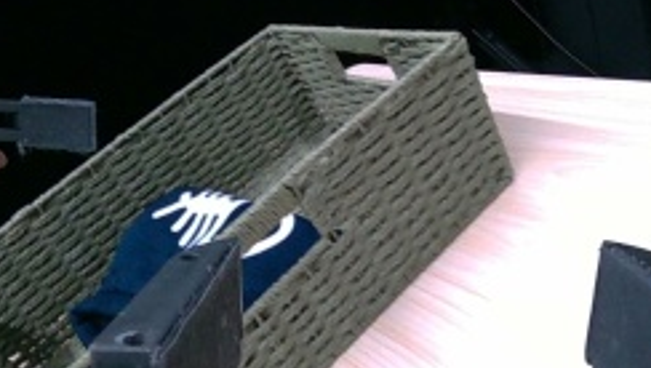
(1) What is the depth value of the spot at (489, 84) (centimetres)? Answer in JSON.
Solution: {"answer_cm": 55.1}
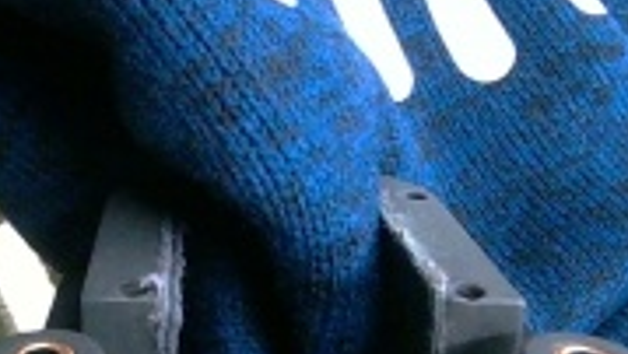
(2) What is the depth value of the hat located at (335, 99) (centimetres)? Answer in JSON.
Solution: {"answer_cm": 9.3}
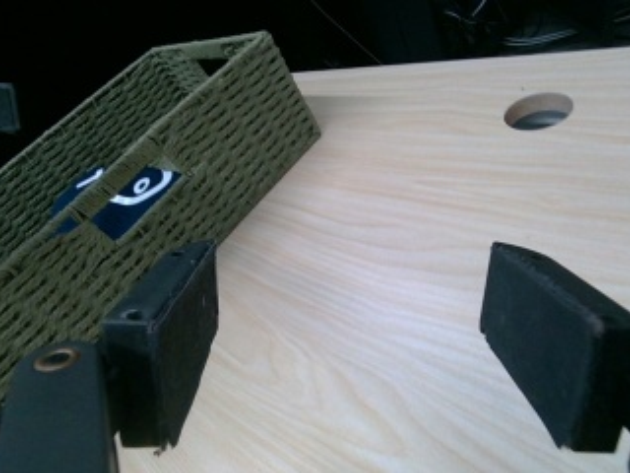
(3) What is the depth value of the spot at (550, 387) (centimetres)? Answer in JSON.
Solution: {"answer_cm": 7.5}
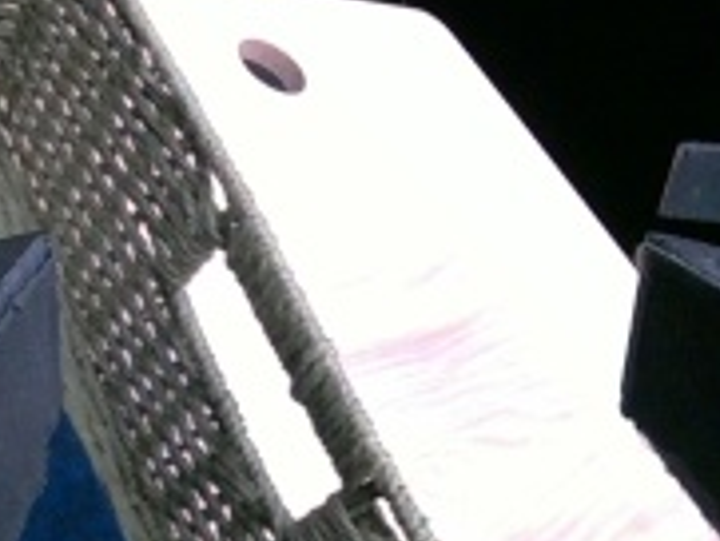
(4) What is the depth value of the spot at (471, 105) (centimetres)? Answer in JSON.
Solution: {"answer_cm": 67.5}
